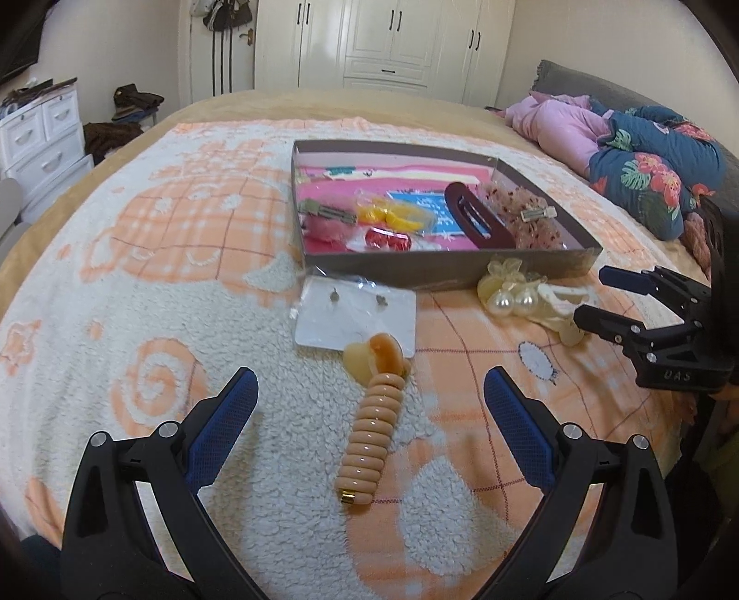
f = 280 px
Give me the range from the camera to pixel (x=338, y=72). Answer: 76.7 inches
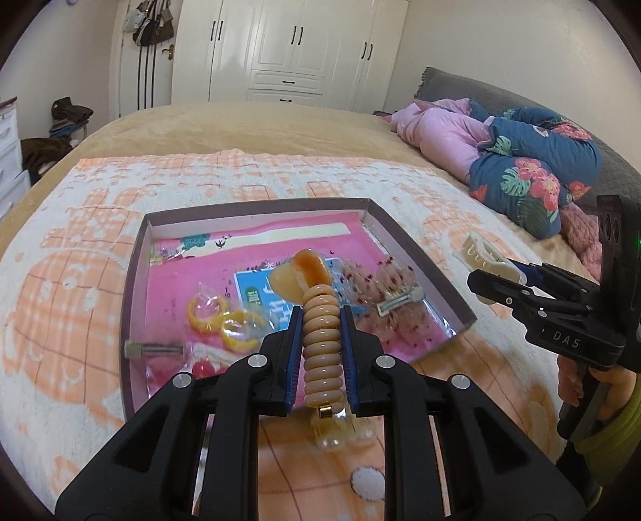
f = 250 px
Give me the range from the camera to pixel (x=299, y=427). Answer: 5.6 inches
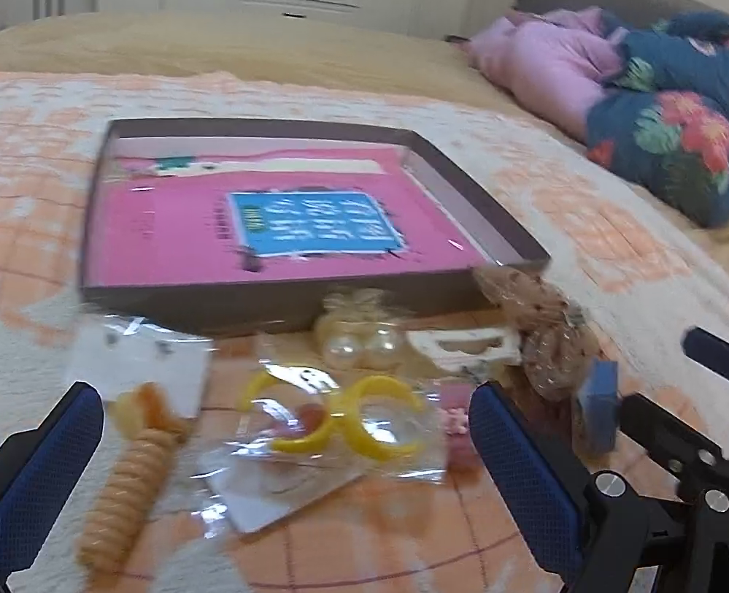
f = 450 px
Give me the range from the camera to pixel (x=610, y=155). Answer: 28.0 inches
